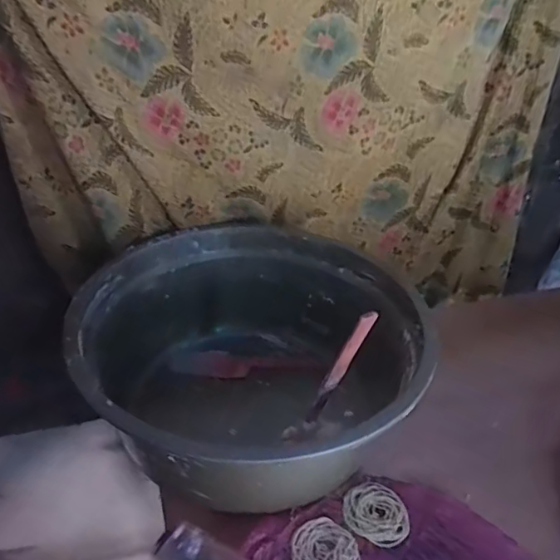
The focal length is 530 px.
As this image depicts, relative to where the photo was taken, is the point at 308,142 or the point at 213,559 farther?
the point at 308,142

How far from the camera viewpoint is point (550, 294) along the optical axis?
1034 millimetres

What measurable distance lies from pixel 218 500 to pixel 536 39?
0.781 metres

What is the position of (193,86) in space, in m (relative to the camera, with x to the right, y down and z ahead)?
(-0.108, -0.228, 0.676)

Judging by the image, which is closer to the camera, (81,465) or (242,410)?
(242,410)

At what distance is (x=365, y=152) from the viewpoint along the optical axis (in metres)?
0.816

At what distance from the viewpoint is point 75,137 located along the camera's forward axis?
0.668 metres

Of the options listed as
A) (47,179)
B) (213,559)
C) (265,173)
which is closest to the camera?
(213,559)

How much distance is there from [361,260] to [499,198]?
1.152 feet

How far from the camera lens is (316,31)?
0.689m

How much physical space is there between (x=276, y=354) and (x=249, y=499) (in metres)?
0.312

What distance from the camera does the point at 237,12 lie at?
0.645 metres

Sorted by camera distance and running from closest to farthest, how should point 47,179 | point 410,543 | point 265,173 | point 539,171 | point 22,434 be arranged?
1. point 410,543
2. point 47,179
3. point 265,173
4. point 22,434
5. point 539,171

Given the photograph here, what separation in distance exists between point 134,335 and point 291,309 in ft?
0.825

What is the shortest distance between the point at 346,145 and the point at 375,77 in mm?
92

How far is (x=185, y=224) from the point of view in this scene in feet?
2.563

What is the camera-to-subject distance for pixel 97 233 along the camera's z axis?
0.741 meters

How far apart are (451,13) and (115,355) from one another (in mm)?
613

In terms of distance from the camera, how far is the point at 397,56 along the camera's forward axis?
0.746 meters

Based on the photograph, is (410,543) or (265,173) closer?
(410,543)

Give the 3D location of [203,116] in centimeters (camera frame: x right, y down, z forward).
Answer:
(-9.8, -19.9, 69.9)

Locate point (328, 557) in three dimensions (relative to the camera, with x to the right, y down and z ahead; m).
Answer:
(0.052, 0.302, 0.548)

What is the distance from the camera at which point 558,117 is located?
1.047 metres
